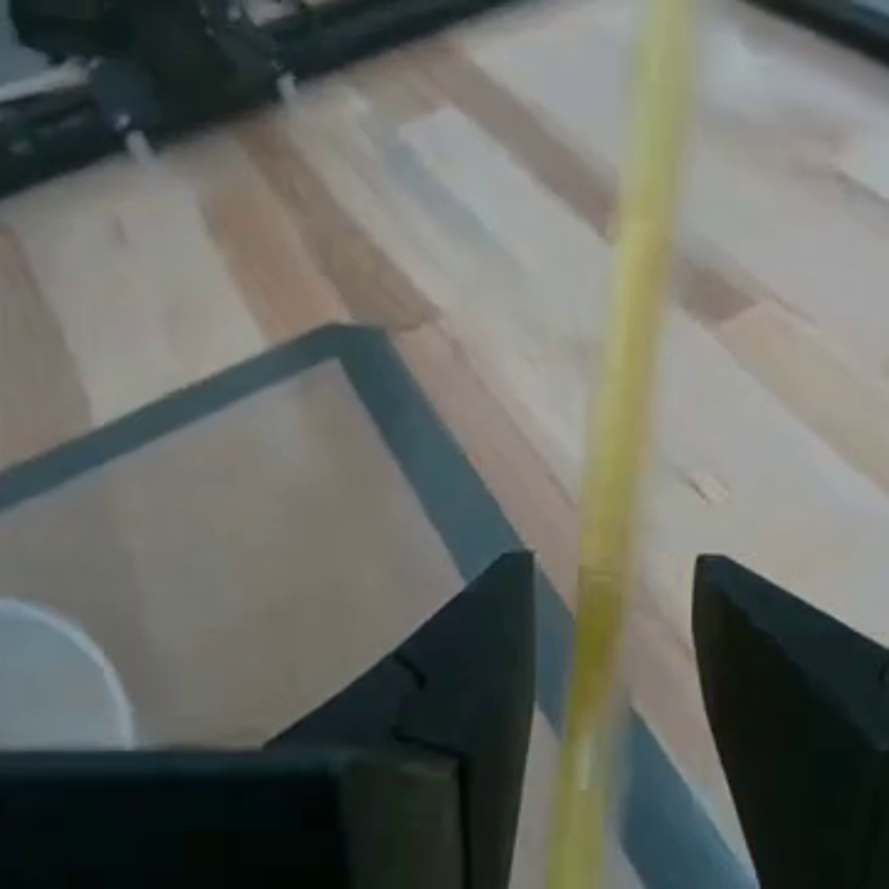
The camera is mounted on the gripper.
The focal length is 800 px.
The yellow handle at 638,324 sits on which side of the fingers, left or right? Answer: right
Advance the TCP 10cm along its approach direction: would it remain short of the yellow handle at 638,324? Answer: yes
